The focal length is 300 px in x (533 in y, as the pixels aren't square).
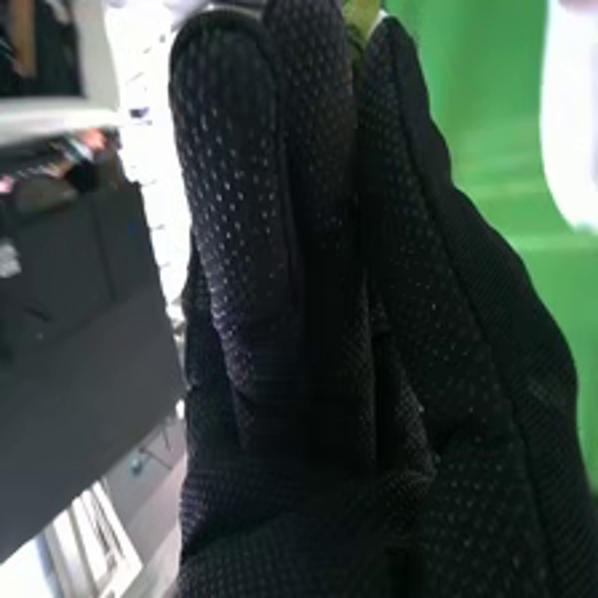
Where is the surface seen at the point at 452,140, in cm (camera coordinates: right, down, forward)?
(51.9, -30.4, 103.5)

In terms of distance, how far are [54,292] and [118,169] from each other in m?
0.240

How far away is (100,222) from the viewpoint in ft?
2.515

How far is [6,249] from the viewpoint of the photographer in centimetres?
62.8

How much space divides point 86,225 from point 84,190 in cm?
5.1

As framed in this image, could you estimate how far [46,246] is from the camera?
682 mm

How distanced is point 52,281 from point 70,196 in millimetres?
125

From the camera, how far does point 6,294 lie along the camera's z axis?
2.061 feet

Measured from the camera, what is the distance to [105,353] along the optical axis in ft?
2.524

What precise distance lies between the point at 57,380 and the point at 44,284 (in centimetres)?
12.8

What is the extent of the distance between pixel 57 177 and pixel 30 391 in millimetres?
282

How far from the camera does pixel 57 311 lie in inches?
27.37

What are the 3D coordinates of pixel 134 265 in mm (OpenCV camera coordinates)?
(-459, -48, 825)

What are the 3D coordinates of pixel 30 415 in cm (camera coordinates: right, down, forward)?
(-60.6, 14.9, 66.8)

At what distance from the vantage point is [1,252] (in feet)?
2.047

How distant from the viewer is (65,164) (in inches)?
28.71

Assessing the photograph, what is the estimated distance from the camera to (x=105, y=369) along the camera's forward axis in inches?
30.29
